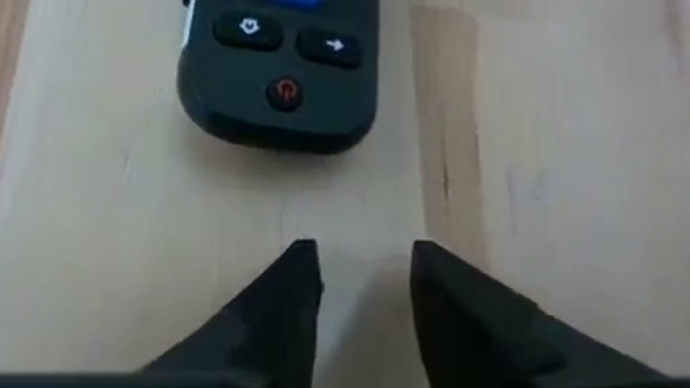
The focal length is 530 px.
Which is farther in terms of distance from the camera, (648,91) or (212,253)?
(648,91)

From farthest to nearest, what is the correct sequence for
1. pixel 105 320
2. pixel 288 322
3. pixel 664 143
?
pixel 664 143 → pixel 105 320 → pixel 288 322

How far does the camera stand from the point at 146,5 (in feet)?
0.38

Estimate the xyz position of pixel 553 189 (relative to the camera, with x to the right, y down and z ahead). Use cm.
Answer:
(5.0, -0.1, 12.8)

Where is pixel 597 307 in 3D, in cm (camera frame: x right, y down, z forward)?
(5.6, 2.5, 12.1)

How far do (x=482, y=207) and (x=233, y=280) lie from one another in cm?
5.8

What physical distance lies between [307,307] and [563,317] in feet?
0.22

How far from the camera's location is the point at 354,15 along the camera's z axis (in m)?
0.11

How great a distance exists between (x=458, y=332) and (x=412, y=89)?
6.6 cm

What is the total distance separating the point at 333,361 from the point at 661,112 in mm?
111

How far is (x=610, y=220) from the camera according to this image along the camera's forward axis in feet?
0.42

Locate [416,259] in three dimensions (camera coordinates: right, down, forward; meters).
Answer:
(0.013, 0.012, 0.099)

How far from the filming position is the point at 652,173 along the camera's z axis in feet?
0.45

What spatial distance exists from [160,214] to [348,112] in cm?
4.3

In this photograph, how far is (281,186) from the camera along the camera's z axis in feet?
0.37

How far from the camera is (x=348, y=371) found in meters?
0.10

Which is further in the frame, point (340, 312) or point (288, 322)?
point (340, 312)

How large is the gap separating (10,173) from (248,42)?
0.05 m

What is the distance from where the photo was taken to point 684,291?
12.8 centimetres

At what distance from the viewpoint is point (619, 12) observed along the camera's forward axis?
0.15 m

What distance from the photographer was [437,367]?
3.51 inches

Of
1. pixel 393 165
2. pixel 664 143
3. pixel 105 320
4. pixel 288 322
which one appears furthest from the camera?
pixel 664 143

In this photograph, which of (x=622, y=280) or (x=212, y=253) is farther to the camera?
(x=622, y=280)
